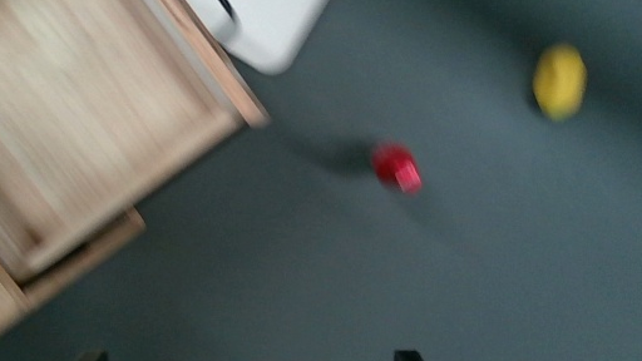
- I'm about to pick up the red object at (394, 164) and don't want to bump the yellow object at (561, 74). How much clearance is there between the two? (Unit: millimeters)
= 181
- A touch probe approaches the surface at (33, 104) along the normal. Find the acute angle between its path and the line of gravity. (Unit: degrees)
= 4
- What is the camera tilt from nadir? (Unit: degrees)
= 10
